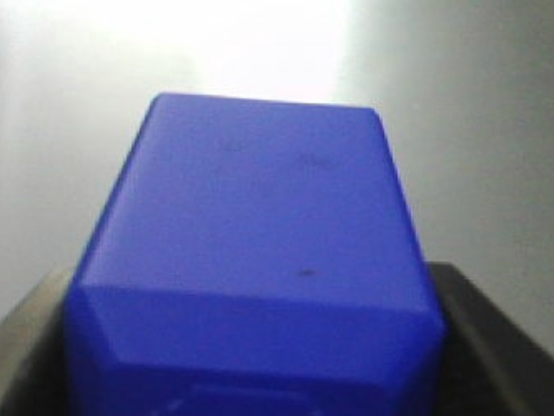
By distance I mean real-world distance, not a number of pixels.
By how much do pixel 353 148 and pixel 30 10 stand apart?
7.965 feet

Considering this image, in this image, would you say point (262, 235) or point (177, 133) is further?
point (177, 133)

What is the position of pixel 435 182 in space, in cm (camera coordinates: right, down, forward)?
(31.3, -5.2, 163.4)

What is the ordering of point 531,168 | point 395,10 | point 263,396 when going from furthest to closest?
point 395,10
point 531,168
point 263,396

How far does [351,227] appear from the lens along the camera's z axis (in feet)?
0.370

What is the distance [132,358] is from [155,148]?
54mm

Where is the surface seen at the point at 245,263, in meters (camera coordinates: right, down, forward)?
(-0.004, 0.007, 0.103)

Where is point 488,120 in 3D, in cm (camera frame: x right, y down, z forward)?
(45.0, -18.6, 174.8)

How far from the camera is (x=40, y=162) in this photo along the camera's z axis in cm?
182.8

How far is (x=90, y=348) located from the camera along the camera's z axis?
9.3 cm

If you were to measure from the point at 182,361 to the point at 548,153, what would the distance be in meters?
1.657

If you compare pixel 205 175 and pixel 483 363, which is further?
pixel 205 175

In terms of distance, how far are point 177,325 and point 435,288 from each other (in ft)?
0.112

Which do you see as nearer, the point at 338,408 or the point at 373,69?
the point at 338,408

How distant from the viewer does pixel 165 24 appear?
2.222 meters

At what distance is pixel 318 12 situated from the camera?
2171 millimetres

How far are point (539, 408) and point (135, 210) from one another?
5.6 cm

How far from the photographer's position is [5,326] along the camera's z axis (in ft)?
0.356

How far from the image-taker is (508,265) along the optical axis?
4.768 ft

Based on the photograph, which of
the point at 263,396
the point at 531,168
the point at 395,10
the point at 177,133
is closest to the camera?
the point at 263,396

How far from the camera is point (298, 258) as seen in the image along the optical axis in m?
0.104

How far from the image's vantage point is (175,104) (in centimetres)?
17.3
